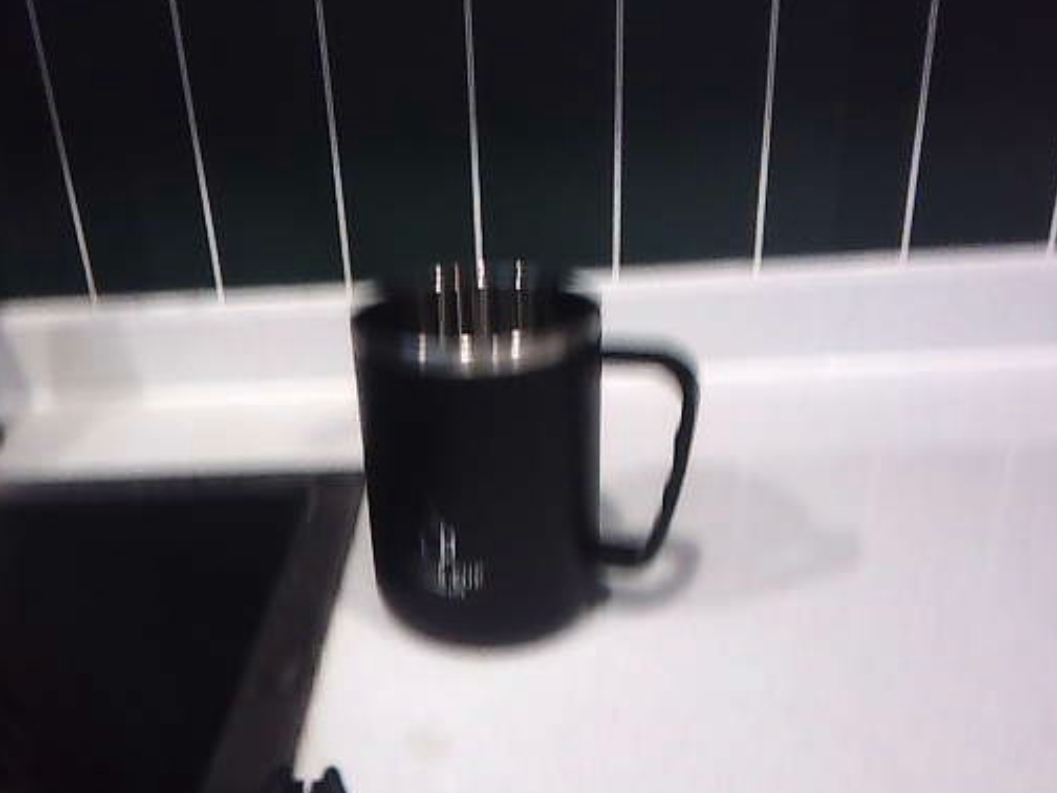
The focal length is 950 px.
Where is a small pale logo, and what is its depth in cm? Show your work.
Position in the image: (451, 575)
Opposite edges: (423, 536), (470, 593)
Span in the image = √((470 − 423)² + (593 − 536)²) = 74 px
Real span ≈ 2.5 cm
Distance = focal length × real span / span in the image = 950 × 2.5 / 74 = 32.1 cm
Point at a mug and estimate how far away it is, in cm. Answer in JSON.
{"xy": [481, 363], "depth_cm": 28.9}
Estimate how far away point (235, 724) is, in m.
0.30
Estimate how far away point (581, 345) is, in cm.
29.9
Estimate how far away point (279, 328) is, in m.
0.56
